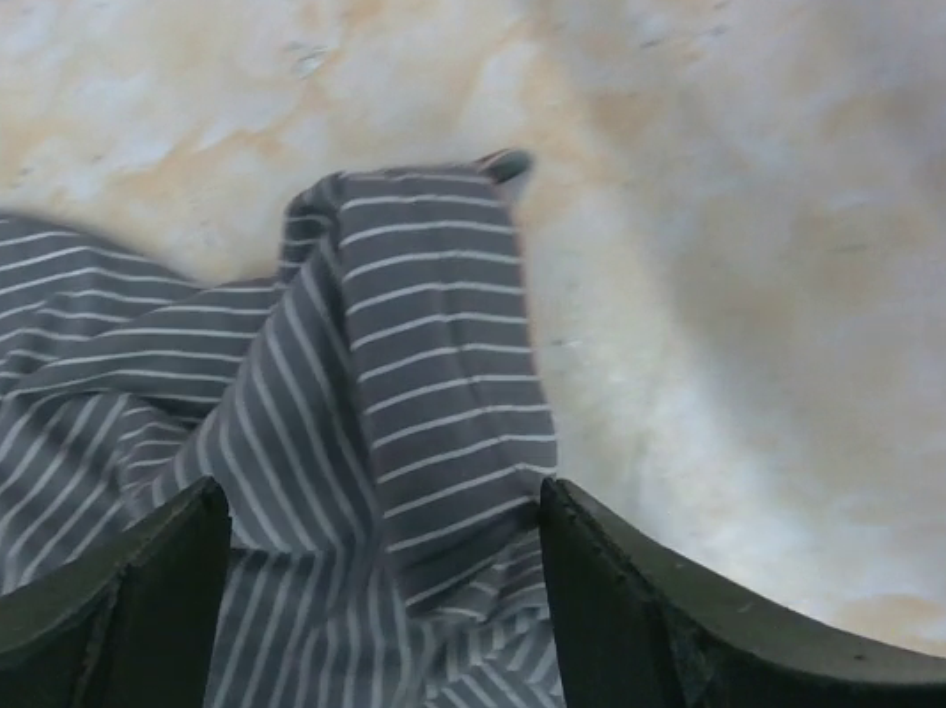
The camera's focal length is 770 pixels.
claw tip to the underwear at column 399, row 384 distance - 0.02m.
